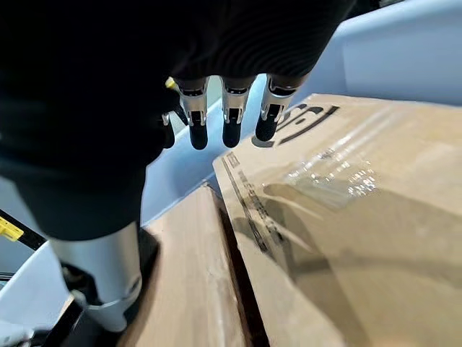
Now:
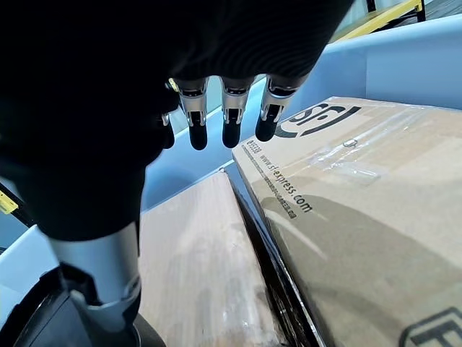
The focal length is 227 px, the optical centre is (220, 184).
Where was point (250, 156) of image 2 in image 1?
[228, 171]
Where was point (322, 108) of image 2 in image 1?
[300, 110]
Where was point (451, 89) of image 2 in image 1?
[438, 76]
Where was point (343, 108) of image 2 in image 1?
[322, 109]
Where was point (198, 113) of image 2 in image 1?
on the gripper
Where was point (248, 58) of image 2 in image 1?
on the gripper
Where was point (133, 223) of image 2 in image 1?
on the gripper
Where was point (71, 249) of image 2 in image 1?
on the gripper
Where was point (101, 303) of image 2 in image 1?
on the gripper
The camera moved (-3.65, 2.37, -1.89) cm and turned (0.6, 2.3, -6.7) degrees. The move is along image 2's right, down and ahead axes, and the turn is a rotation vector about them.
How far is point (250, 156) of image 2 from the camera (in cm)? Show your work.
Match in image 1: (228, 171)
Lens distortion: small
Without the rotation = (228, 171) rotated by (-0.6, -2.3, 6.7) degrees = (220, 174)
Shift in x = 220 − 250 = -30 px
Pixels from centre = 220 − 220 = 0 px
Depth = (focal length × move right − pixels from centre × move ahead) ÷ shift = (227 × (-3.65) − 0 × (-1.89)) ÷ (-30) = (-828.55 − 0) ÷ (-30) = -828.55 ÷ (-30) = 27.6 cm
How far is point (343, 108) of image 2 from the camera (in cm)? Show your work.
Match in image 1: (322, 109)
Lens distortion: small
Without the rotation = (322, 109) rotated by (-0.6, -2.3, 6.7) degrees = (319, 125)
Shift in x = 319 − 343 = -24 px
Pixels from centre = 319 − 220 = 99 px
Depth = (focal length × move right − pixels from centre × move ahead) ÷ shift = (227 × (-3.65) − 99 × (-1.89)) ÷ (-24) = (-828.55 − (-187.11)) ÷ (-24) = -641.44 ÷ (-24) = 26.7 cm
